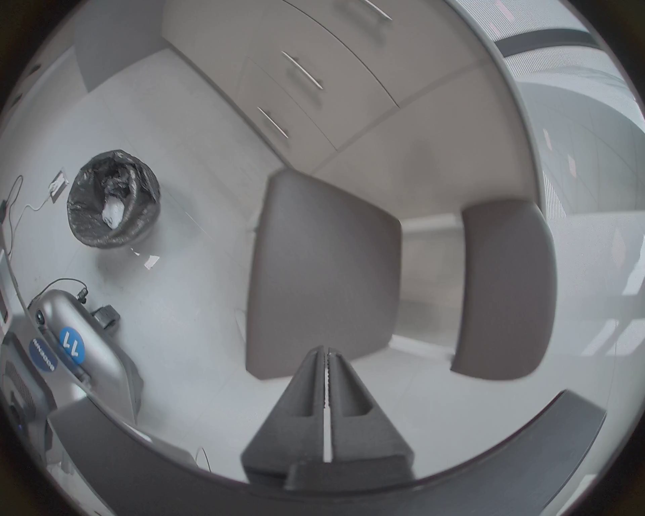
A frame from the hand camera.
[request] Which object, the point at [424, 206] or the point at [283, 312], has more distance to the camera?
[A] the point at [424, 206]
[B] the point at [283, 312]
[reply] [A]
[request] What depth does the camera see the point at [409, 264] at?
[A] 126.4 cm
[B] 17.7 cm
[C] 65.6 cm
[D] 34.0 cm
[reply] [C]
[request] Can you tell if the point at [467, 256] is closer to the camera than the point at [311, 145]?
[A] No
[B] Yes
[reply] [B]
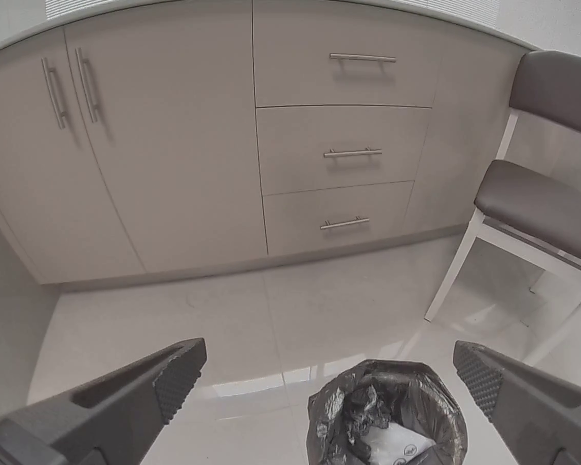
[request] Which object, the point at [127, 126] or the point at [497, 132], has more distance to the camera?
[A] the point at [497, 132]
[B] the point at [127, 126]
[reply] [A]
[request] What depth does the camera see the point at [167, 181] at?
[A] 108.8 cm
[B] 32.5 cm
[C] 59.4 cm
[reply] [C]
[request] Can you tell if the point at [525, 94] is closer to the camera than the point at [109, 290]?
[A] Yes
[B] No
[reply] [A]
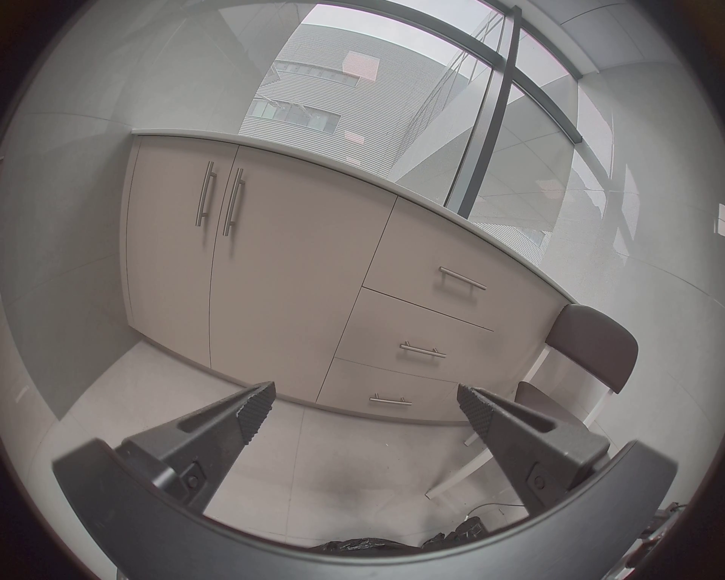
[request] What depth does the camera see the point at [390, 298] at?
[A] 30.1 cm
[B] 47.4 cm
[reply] [B]
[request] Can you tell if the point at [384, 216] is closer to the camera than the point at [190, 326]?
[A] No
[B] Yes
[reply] [B]
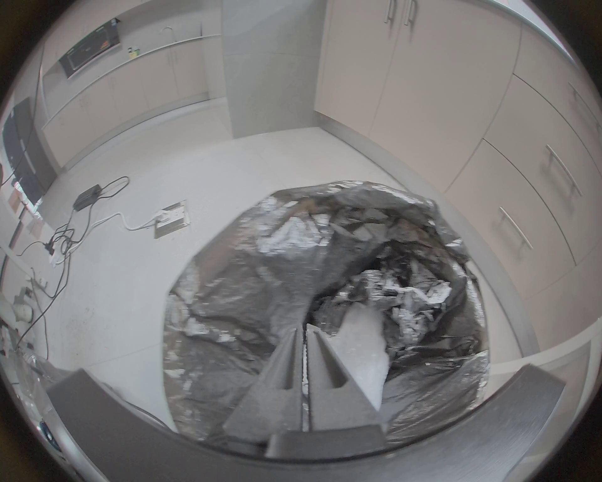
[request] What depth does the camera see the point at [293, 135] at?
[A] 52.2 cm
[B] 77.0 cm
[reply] [B]
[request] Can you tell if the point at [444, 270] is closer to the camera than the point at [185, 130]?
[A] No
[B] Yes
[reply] [B]
